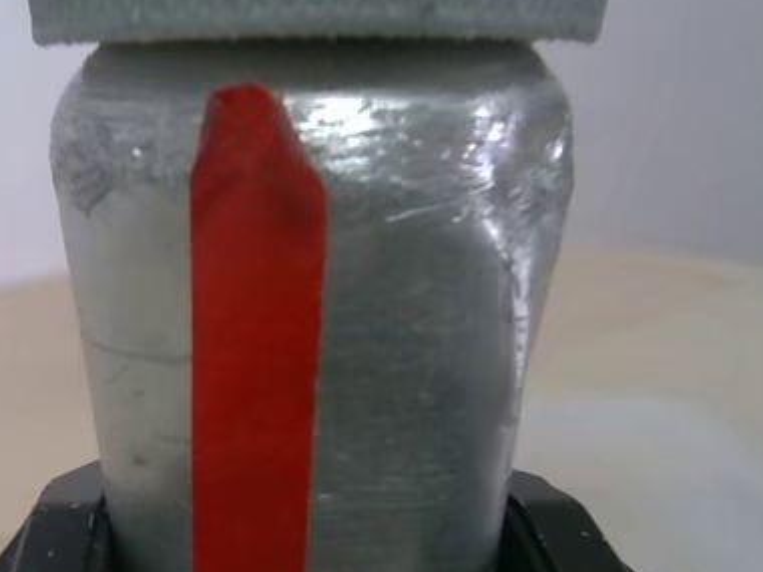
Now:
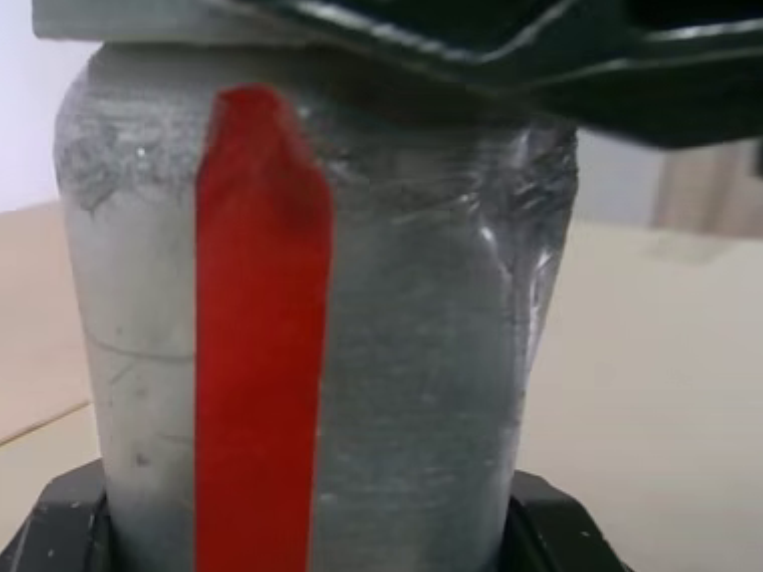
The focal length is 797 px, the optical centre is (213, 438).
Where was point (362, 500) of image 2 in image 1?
moved
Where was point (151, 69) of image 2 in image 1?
moved
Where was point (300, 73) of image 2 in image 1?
moved
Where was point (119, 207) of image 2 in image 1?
moved
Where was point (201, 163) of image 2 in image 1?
moved
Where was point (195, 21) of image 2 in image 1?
moved
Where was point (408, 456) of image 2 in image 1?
moved
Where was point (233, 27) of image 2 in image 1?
moved
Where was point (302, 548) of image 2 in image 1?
moved
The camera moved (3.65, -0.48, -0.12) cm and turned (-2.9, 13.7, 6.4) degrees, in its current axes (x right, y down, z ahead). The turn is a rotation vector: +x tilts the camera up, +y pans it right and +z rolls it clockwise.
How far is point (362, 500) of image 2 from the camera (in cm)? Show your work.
Match in image 1: it moved, so can't triangulate
Depth ≈ 6.4 cm
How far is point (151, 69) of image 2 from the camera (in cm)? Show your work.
Match in image 1: it moved, so can't triangulate
Depth ≈ 6.0 cm
